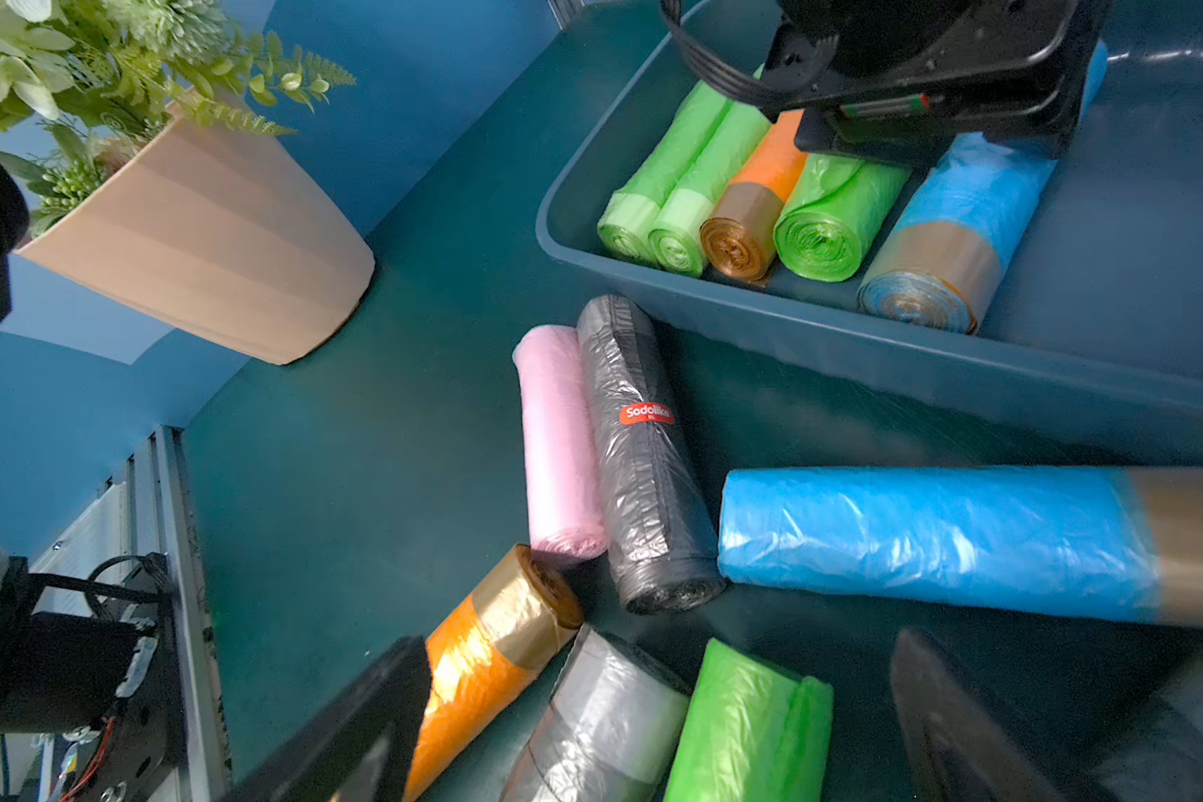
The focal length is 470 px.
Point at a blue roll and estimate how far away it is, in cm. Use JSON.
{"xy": [953, 219], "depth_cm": 19.7}
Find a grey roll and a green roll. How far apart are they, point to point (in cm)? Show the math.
Grey roll: pixel (602, 739), depth ~ 16.4 cm
Green roll: pixel (748, 739), depth ~ 14.8 cm
Offset in the image plane ~ 4.8 cm
Depth offset = 16.4 - 14.8 = 1.6 cm
Distance = sqrt(offset in the image plane**2 + depth offset**2) = sqrt(4.8**2 + 1.6**2) = 5.1 cm
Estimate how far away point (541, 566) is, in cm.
23.3
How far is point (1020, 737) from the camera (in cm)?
6.7
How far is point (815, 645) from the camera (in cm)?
18.7
